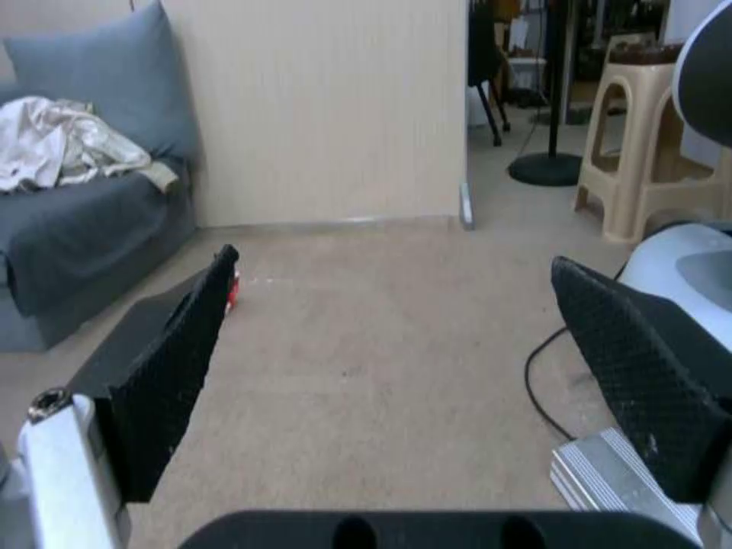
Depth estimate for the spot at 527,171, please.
5.8 ft
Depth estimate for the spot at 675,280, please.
1.8 ft
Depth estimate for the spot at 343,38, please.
4.4 ft
